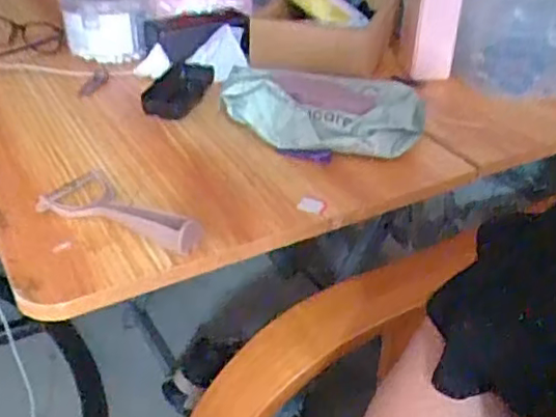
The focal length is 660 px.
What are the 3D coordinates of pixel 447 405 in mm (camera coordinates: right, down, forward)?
(97, 112, 370)

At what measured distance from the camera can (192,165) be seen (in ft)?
2.040

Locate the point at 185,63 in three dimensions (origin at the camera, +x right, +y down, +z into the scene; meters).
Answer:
(-0.109, -0.170, 0.771)

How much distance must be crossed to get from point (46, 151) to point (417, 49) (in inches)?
18.65

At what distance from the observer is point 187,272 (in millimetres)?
509

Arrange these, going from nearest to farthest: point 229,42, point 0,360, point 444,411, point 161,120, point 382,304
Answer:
point 444,411 < point 382,304 < point 161,120 < point 229,42 < point 0,360

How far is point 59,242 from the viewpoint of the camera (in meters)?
0.524

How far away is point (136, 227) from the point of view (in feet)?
1.716

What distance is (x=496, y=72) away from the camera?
778 mm

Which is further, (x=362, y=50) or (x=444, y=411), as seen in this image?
(x=362, y=50)

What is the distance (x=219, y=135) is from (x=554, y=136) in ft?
1.174

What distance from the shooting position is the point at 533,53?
75.9cm

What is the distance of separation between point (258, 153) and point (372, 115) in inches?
4.67

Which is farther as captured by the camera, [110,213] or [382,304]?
[382,304]

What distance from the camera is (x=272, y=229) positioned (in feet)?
1.766

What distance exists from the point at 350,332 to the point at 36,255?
0.276m

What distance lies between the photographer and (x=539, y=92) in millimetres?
765

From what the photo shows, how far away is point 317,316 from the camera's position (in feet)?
1.994

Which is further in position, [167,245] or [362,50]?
[362,50]

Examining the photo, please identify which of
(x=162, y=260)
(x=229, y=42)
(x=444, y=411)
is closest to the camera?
(x=444, y=411)

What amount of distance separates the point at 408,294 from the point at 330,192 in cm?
13.4

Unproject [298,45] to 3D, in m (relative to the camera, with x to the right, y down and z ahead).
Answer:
(0.024, -0.194, 0.775)

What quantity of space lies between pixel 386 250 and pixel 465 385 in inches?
21.88
